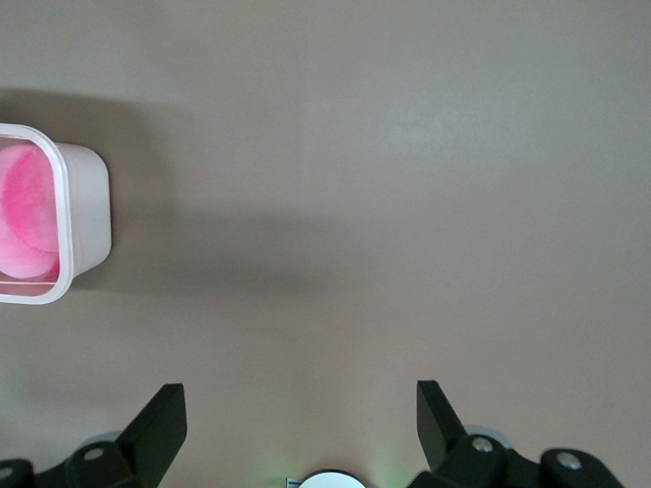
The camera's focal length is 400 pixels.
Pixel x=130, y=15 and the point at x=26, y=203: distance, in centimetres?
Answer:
31.3
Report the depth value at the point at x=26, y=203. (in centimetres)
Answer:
52.0
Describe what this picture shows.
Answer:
A white plastic container holding something pink and fluffy sits at the left edge of a plain greyish surface, with two black gripper fingers reaching in from the bottom.
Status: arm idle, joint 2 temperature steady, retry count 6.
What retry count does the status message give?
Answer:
6
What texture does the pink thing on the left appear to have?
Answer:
Soft and fuzzy
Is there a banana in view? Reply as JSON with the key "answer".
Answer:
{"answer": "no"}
